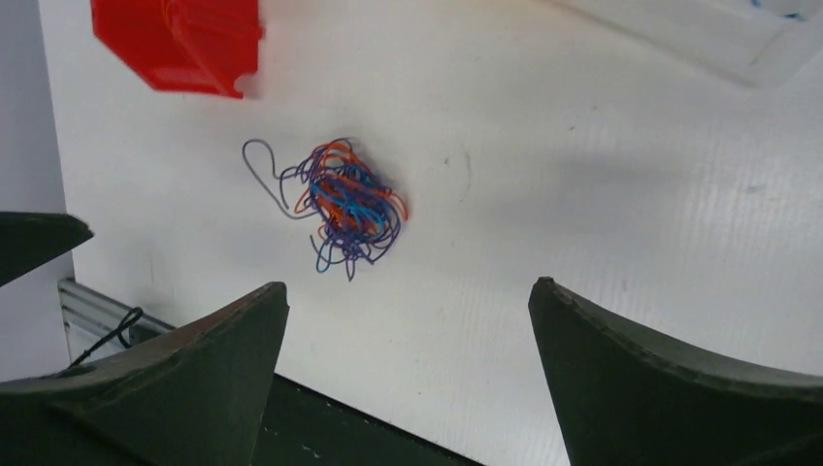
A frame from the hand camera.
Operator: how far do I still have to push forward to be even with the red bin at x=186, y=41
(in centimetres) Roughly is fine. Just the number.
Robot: 22
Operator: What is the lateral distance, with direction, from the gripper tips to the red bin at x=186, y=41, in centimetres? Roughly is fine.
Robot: 16 left
